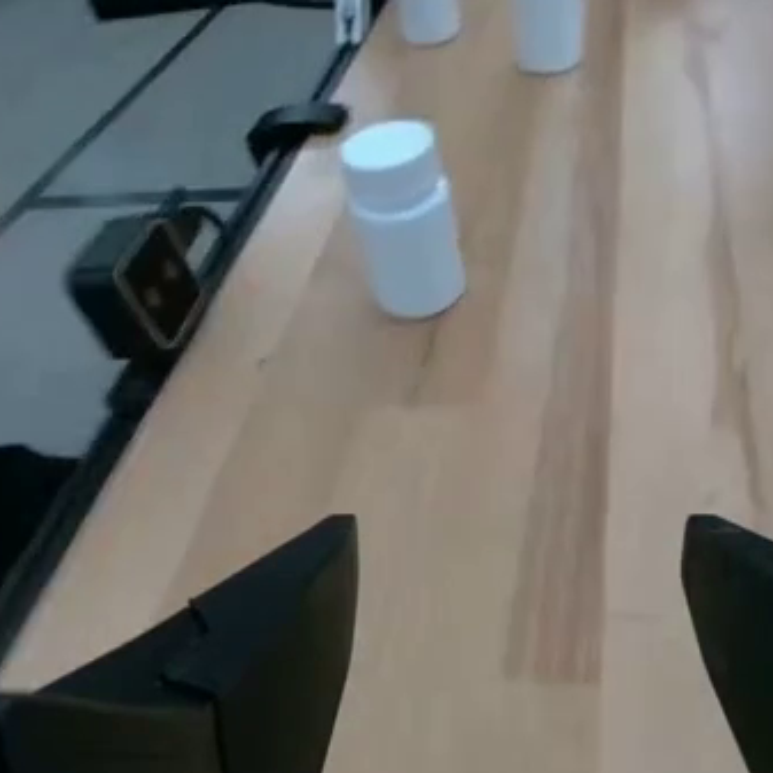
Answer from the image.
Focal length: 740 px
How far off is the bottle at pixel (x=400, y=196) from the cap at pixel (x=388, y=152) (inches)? Approximately 0.6 inches.
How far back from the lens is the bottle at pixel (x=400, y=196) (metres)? Approximately 0.277 metres.
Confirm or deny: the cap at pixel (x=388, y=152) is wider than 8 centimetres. No.
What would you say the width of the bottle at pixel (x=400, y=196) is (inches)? Approximately 1.5 inches.
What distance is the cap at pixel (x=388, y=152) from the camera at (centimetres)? Approximately 27.5 centimetres.
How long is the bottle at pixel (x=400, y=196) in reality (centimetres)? Approximately 7.9 centimetres.
